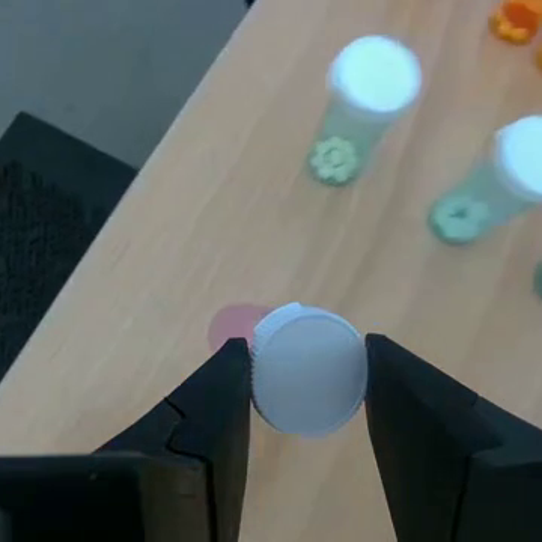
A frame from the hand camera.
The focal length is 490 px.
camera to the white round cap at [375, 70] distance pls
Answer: Relative to the camera, the white round cap at [375, 70] sits at a depth of 14.4 centimeters.
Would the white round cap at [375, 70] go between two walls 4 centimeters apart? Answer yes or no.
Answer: Yes
